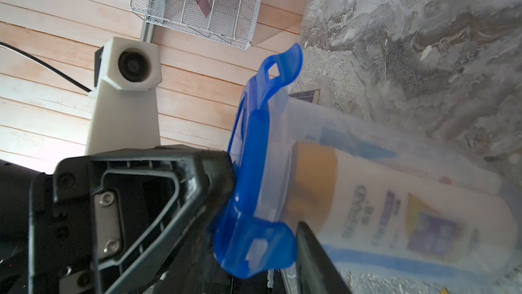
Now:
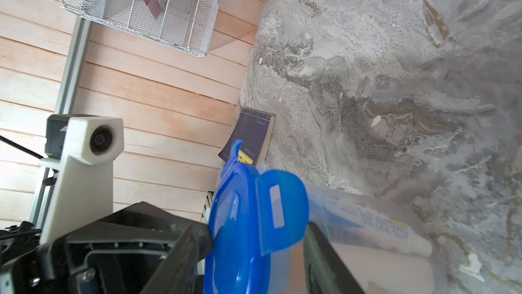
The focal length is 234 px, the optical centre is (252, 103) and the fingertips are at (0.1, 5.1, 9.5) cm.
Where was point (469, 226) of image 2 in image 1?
out of view
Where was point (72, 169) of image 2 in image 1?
[105, 94]
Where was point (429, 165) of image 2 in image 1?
[493, 77]
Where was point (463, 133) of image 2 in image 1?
out of view
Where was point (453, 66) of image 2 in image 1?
out of view
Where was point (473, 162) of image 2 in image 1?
out of view
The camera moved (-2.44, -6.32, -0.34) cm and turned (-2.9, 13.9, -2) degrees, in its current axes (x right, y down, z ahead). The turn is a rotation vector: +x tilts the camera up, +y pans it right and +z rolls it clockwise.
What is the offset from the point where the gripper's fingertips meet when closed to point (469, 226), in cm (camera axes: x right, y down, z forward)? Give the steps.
In image 1: out of view, so can't triangulate
Estimated depth: about 15.0 cm
Right of the camera: about 14.0 cm
Down from the camera: about 7.4 cm
From the fingertips = (right, down, depth) - fingertips = (14.0, 7.4, 15.0) - (0.1, 5.1, 9.5) = (13.9, 2.3, 5.5) cm
If I closed now, would that point be between the fingertips? no
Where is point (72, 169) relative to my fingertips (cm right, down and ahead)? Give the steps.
In image 1: (105, 94)
Lens distortion: small
Without the rotation = (105, 94) rotated by (2.9, -13.9, 2) degrees = (9, 71)
Parallax in y = 71 - 169 = -98 px
Pixels from centre = 71 - 103 = -32 px
Depth = (focal length * move down - pixels from centre * move ahead) / parallax = (234 * (-6.32) - (-32) * (-0.34)) / (-98) = (-1478.88 - 10.88) / (-98) = -1489.76 / (-98) = 15.2 cm
Right of the camera: about -11.7 cm
Down from the camera: about 4.0 cm
From the fingertips = (right, down, depth) - fingertips = (-11.7, 4.0, 15.2) - (0.1, 5.1, 9.5) = (-11.8, -1.1, 5.7) cm
If I closed now, would that point be between the fingertips? no
